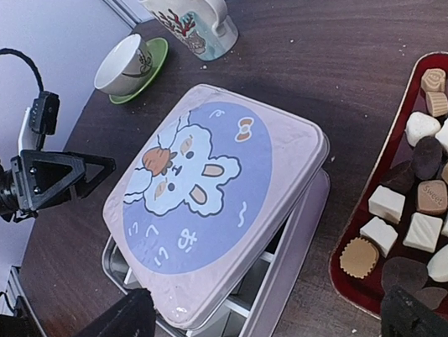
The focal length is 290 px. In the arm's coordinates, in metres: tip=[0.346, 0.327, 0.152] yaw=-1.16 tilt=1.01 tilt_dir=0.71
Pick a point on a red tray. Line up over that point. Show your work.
Red tray: pixel (364, 292)
Going straight down, the gripper lands at: (342, 301)
Error right in the image ~ 0.019 m
Error up in the image ~ 0.005 m
Image right, in the arm's axes = (cos(yaw), sin(yaw)) = (cos(-1.16), sin(-1.16)) = (0.399, -0.917)
Image up, in the arm's axes = (-sin(yaw), cos(yaw)) = (0.917, 0.399)
Move = error right * image right + error up * image up = 0.019 * (0.399, -0.917) + 0.005 * (0.917, 0.399) = (0.012, -0.015) m
Goal = tip + move = (0.346, 0.327) + (0.012, -0.015) = (0.358, 0.312) m
Distance to move = sqrt(0.012**2 + (-0.015)**2) = 0.019 m
Lined up before moving (within 0.02 m)? 0.019 < 0.02, so yes
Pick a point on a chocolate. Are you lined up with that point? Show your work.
Chocolate: pixel (428, 150)
Going straight down, the gripper lands at: (342, 301)
Error right in the image ~ 0.090 m
Error up in the image ~ 0.104 m
Image right, in the arm's axes = (cos(yaw), sin(yaw)) = (cos(-1.16), sin(-1.16)) = (0.399, -0.917)
Image up, in the arm's axes = (-sin(yaw), cos(yaw)) = (0.917, 0.399)
Move = error right * image right + error up * image up = 0.090 * (0.399, -0.917) + 0.104 * (0.917, 0.399) = (0.131, -0.041) m
Goal = tip + move = (0.346, 0.327) + (0.131, -0.041) = (0.477, 0.286) m
Distance to move = sqrt(0.131**2 + (-0.041)**2) = 0.137 m
Lined up (within 0.02 m)? 0.137 >= 0.02, so no
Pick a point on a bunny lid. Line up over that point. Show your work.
Bunny lid: pixel (211, 186)
Going straight down, the gripper lands at: (342, 301)
Error right in the image ~ -0.073 m
Error up in the image ~ 0.087 m
Image right, in the arm's axes = (cos(yaw), sin(yaw)) = (cos(-1.16), sin(-1.16)) = (0.399, -0.917)
Image up, in the arm's axes = (-sin(yaw), cos(yaw)) = (0.917, 0.399)
Move = error right * image right + error up * image up = -0.073 * (0.399, -0.917) + 0.087 * (0.917, 0.399) = (0.051, 0.102) m
Goal = tip + move = (0.346, 0.327) + (0.051, 0.102) = (0.397, 0.429) m
Distance to move = sqrt(0.051**2 + 0.102**2) = 0.114 m
Lined up before moving (within 0.02 m)? 0.114 >= 0.02, so no
